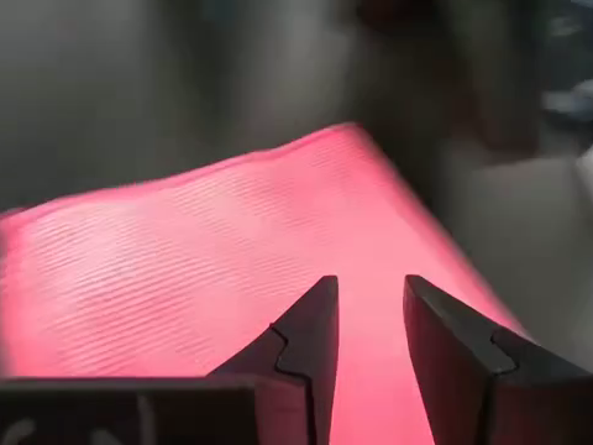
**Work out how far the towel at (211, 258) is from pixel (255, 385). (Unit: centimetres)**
about 14.0cm

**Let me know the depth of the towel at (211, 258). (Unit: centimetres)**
about 17.1cm

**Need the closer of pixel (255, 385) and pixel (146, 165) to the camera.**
pixel (255, 385)

